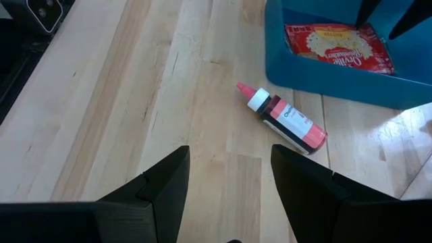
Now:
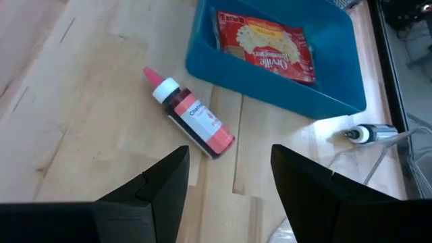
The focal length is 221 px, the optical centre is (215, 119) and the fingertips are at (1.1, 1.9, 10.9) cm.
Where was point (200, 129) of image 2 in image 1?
[295, 128]
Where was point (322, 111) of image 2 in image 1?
[409, 98]
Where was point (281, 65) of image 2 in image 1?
[355, 61]
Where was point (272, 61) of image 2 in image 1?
[345, 60]
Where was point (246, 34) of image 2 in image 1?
[315, 40]
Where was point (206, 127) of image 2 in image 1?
[300, 126]
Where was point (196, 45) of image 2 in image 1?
[280, 57]
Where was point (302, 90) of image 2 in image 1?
[384, 80]
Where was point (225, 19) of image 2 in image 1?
[293, 30]
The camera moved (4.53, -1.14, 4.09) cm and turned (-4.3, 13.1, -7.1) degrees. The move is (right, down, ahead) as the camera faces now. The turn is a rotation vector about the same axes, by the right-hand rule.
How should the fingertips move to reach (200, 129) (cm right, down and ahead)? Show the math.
In image 1: (295, 128)
Lens distortion: small
With the camera's turn undone = (295, 128) rotated by (4.3, -13.1, 7.1) degrees = (241, 118)
Disparity in x = 241 - 200 = 41 px
Pixels from centre = 241 - 215 = 26 px
Depth = (focal length * move right - pixels from centre * move ahead) / disparity = (221 * 4.53 - 26 * 4.09) / 41 = (1001.13 - 106.34) / 41 = 894.79 / 41 = 21.8 cm
Right of the camera = (x - centre x) * depth / focal length = (200 - 215) * 21.8 / 221 = -1.5 cm
Down from the camera = (y - centre y) * depth / focal length = (129 - 119) * 21.8 / 221 = 1.0 cm
From the fingertips = (right, down, depth) - fingertips = (-1.5, 1.0, 21.8) - (1.1, 1.9, 10.9) = (-2.6, -0.9, 10.9) cm
Would the fingertips close on that exact spot? no
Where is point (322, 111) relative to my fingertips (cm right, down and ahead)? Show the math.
In image 1: (409, 98)
Lens distortion: small, but the parallax is too slight for a reliable depth
Estimated depth ≈ 30.6 cm
Right of the camera ≈ 15.0 cm
Down from the camera ≈ -1.2 cm
From the fingertips = (right, down, depth) - fingertips = (15.0, -1.2, 30.6) - (1.1, 1.9, 10.9) = (13.9, -3.1, 19.7) cm
Would the fingertips close on that exact spot? no
